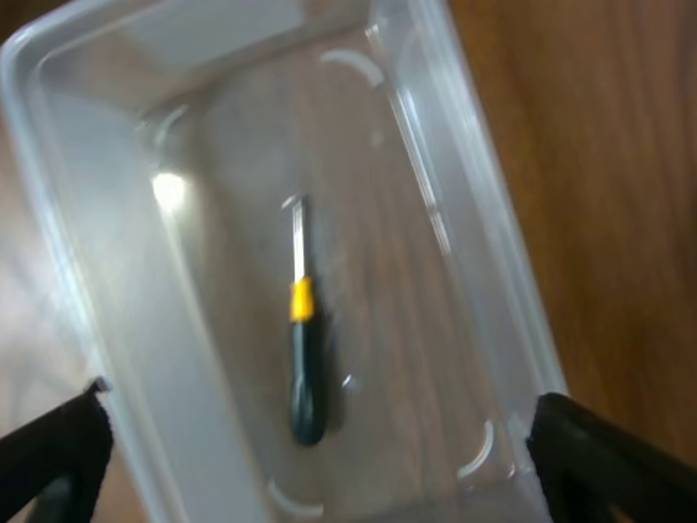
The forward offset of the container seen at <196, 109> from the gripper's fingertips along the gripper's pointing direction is 23.0 centimeters.
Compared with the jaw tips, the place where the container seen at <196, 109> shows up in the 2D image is higher.
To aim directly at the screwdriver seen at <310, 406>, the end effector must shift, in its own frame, down.
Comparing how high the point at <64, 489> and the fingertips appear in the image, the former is lower.
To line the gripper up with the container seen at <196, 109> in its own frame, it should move 7.6 centimeters left and 3.5 centimeters up.
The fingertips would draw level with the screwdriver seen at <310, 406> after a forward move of 14.7 centimeters.
